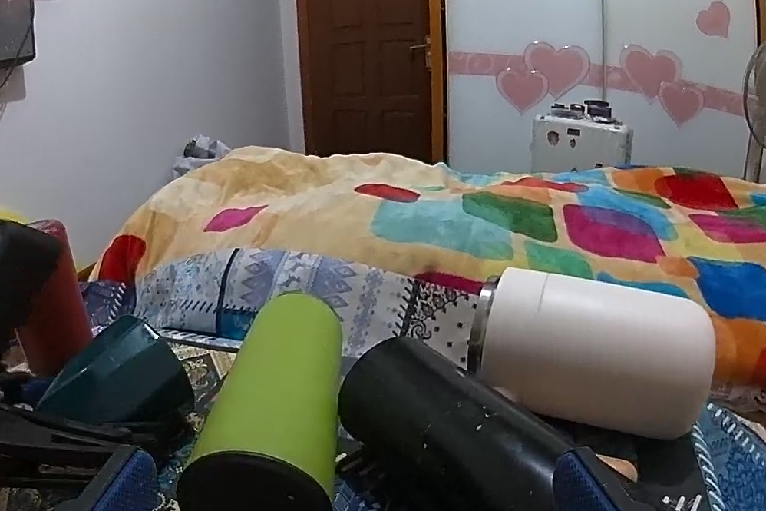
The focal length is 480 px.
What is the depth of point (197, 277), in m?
0.59
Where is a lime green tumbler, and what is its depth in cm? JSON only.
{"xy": [252, 492], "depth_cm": 16.8}
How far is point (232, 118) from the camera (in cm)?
214.7
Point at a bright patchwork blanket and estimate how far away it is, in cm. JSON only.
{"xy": [747, 250], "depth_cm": 56.4}
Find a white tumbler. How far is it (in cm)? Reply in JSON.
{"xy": [619, 357], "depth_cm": 21.2}
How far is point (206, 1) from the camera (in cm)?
174.9
